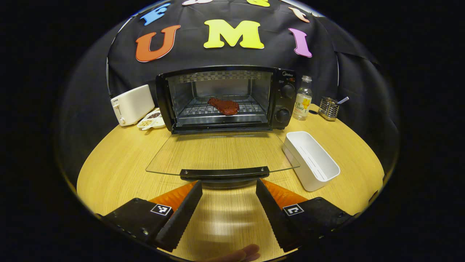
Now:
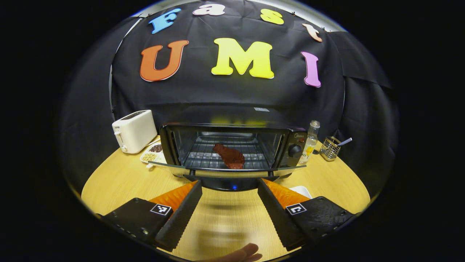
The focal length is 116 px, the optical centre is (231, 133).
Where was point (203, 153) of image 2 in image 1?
[198, 107]
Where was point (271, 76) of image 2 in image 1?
[262, 47]
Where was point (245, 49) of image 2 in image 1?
[234, 27]
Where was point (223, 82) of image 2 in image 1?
[216, 54]
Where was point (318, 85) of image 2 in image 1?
[309, 55]
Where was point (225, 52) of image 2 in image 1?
[215, 30]
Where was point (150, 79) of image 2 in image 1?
[146, 59]
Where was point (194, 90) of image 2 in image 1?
[188, 63]
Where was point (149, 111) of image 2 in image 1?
[146, 85]
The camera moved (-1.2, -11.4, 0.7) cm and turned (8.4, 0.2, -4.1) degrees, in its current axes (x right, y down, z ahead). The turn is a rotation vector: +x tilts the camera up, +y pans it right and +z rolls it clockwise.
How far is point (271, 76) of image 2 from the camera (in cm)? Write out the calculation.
In image 1: (262, 47)
Lens distortion: too large to triangulate
Estimated depth ≈ 52.1 cm
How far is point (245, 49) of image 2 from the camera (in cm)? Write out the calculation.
In image 1: (234, 27)
Lens distortion: too large to triangulate
Estimated depth ≈ 45.8 cm
